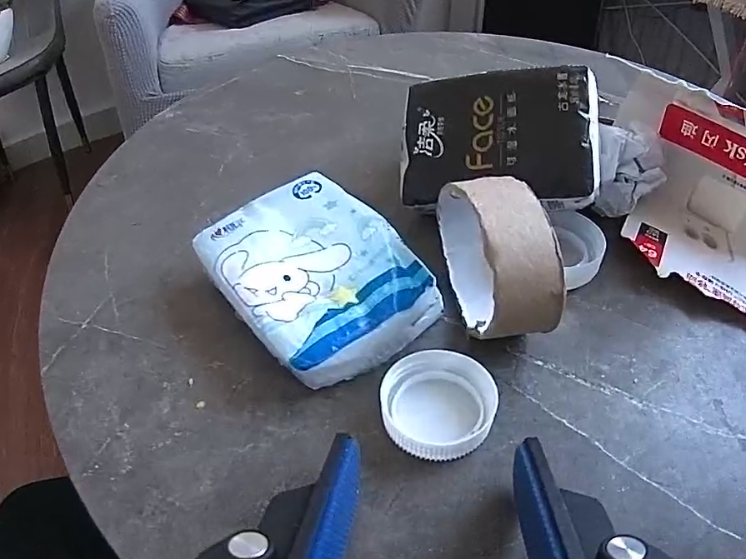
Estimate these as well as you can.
**Question:** To drag the cardboard tape core toward the middle of the image, which side of it do you hold, right or left?
**Answer:** left

**Question:** Which vertical rule-of-thirds line is the cardboard tape core nearer to: left or right?
**Answer:** right

**Question:** If the black tissue pack near (x=502, y=136) were packed so it is in the same image column as the cartoon tissue pack near (x=318, y=281), would that mean pushing it right?
**Answer:** no

